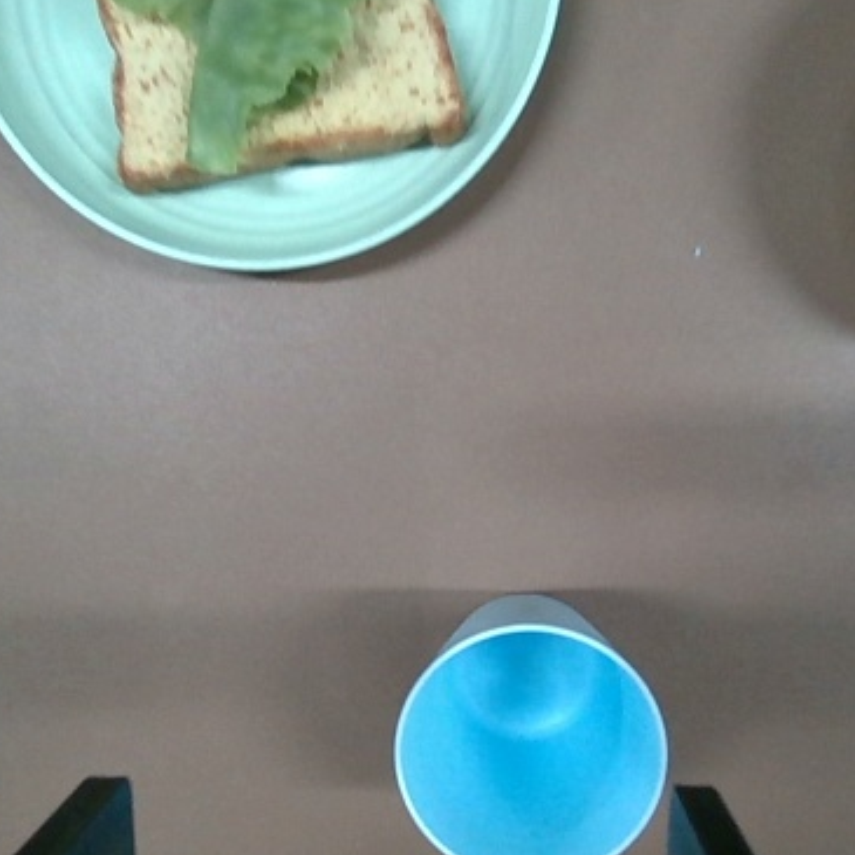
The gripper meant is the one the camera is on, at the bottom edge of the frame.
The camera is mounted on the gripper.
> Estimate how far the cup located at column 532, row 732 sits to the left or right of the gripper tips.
Probably 1.5 inches to the right.
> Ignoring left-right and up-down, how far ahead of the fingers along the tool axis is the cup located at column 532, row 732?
Approx. 6.8 inches.
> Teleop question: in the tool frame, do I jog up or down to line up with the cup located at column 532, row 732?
Shift down.
